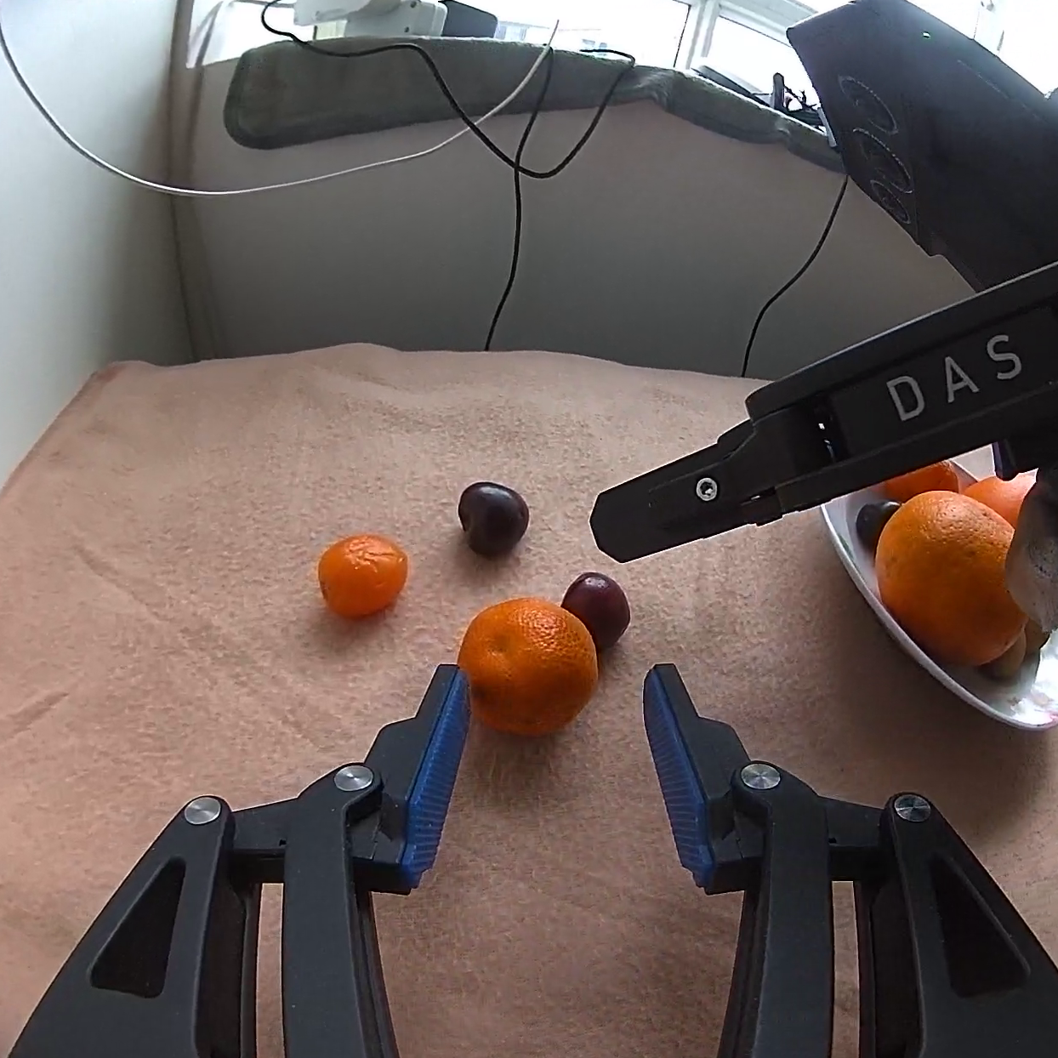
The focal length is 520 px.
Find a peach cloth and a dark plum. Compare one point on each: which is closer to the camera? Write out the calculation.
Peach cloth: pixel (143, 659), depth ≈ 12.3 cm
Dark plum: pixel (596, 610), depth ≈ 15.2 cm
Comparison: 12.3 < 15.2
Closer to the camera: peach cloth
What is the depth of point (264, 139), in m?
0.241
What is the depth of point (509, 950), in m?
0.095
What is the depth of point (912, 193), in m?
0.090
